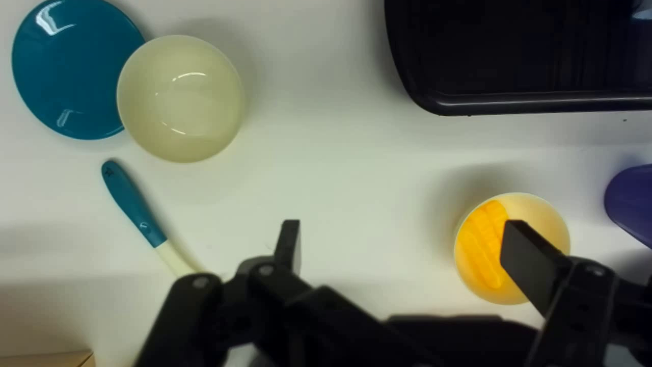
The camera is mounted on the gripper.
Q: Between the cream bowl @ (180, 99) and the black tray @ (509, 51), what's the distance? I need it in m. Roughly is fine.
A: 0.24 m
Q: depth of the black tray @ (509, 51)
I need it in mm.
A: 275 mm
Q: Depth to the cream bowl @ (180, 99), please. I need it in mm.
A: 266 mm
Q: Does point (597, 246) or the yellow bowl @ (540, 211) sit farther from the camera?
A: Point (597, 246)
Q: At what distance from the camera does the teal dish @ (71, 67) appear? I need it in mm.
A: 269 mm
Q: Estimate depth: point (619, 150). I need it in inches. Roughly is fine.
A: 11 in
